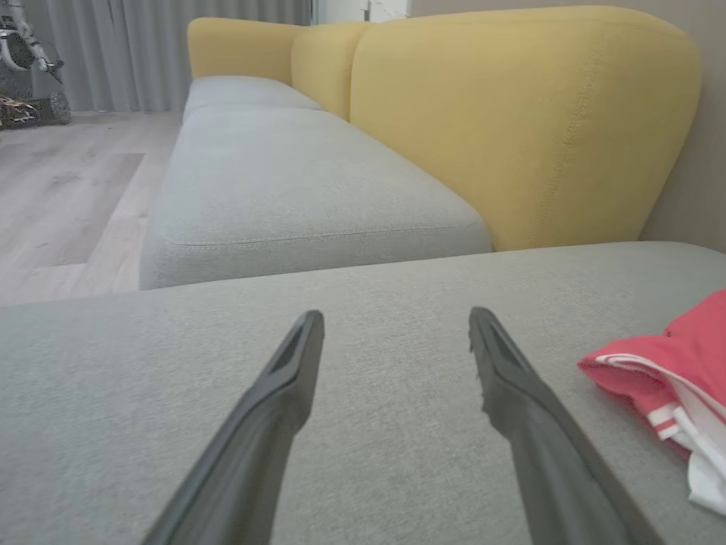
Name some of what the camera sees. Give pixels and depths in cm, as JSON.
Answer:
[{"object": "yellow backrest", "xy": [513, 114], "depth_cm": 63.7}]

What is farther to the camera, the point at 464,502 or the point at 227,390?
the point at 227,390

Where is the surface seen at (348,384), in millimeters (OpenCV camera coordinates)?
(-9, 73, 238)

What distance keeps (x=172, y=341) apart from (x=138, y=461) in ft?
0.323

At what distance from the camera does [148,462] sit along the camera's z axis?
7.49 inches

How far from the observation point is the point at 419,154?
0.966 metres

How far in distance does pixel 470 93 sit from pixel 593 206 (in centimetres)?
33.9

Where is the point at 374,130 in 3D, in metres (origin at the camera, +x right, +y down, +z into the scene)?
(0.042, -0.478, 1.265)

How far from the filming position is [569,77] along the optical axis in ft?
1.770

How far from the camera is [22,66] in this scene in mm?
2473

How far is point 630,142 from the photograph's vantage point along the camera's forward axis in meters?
0.571

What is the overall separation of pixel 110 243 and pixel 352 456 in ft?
4.198

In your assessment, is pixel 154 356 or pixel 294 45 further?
pixel 294 45

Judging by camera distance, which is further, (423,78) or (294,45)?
(294,45)

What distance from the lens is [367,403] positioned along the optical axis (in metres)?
0.225

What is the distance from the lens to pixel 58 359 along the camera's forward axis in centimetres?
25.9

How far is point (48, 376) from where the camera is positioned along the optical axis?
0.797 ft

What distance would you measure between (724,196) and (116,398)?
89.3 cm
